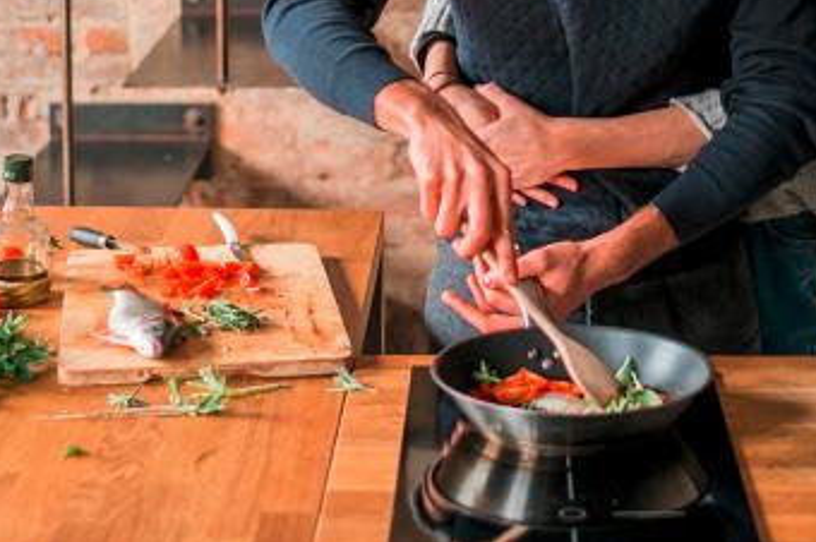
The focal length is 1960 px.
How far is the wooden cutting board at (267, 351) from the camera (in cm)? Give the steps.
Edges: (58, 322), (342, 309)
Physical size: about 29.1 cm
Apparent size = sqrt((342 - 58)^2 + (322 - 309)^2) = 284 px
Distance from the camera = focal length * physical size / apparent size = 1960 * 29.1 / 284 = 200.8 cm
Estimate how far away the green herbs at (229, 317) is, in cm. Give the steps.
Edges: (186, 314), (262, 315)
Physical size: about 8.0 cm
Apparent size = sqrt((262 - 186)^2 + (315 - 314)^2) = 76 px
Distance from the camera = focal length * physical size / apparent size = 1960 * 8.0 / 76 = 206.3 cm
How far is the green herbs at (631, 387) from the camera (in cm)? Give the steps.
Edges: (605, 406), (660, 405)
Physical size: about 5.0 cm
Apparent size = sqrt((660 - 605)^2 + (406 - 405)^2) = 55 px
Distance from the camera = focal length * physical size / apparent size = 1960 * 5.0 / 55 = 178.2 cm
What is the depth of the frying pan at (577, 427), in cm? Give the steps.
Edges: (432, 383), (711, 373)
Physical size: about 25.6 cm
Apparent size = sqrt((711 - 432)^2 + (383 - 373)^2) = 279 px
Distance from the camera = focal length * physical size / apparent size = 1960 * 25.6 / 279 = 179.8 cm
